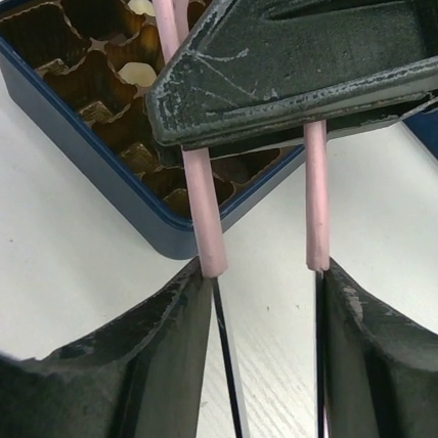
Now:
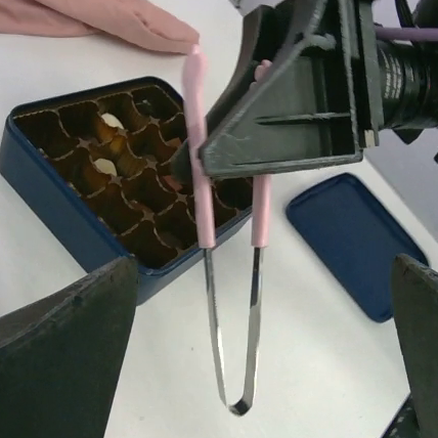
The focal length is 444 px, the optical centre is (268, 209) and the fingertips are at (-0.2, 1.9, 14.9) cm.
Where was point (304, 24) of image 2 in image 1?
out of view
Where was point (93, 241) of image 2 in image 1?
[116, 180]
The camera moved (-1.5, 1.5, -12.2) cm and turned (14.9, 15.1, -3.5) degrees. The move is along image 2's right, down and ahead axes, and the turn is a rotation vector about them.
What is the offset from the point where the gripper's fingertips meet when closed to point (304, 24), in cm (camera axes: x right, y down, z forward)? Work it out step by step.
Same point in image 1: out of view, so can't triangulate
Depth: about 21.9 cm
Right of the camera = (x - centre x) * depth / focal length = (304 - 268) * 21.9 / 444 = 1.8 cm
Down from the camera = (y - centre y) * depth / focal length = (24 - 209) * 21.9 / 444 = -9.1 cm
Offset = (right, down, depth) - fingertips = (1.8, -9.1, 21.9) - (-0.2, 1.9, 14.9) = (2.0, -11.0, 7.0) cm
Would closing now pinch that exact spot? no
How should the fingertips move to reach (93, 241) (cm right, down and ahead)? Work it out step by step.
Same point in image 1: (116, 180)
Lens distortion: small
Without the rotation = (116, 180) rotated by (-14.9, -15.1, 3.5) degrees = (-37, 287)
Parallax in x = -37 - 93 = -130 px
Pixels from centre = -37 - 268 = -305 px
Depth = (focal length * move right - pixels from centre * move ahead) / parallax = (444 * (-1.5) - (-305) * (-12.2)) / (-130) = (-666 - 3721) / (-130) = -4387 / (-130) = 33.7 cm
Right of the camera = (x - centre x) * depth / focal length = (93 - 268) * 33.7 / 444 = -13.3 cm
Down from the camera = (y - centre y) * depth / focal length = (241 - 209) * 33.7 / 444 = 2.4 cm
Offset = (right, down, depth) - fingertips = (-13.3, 2.4, 33.7) - (-0.2, 1.9, 14.9) = (-13.1, 0.5, 18.8) cm
Would closing now pinch that exact spot? no
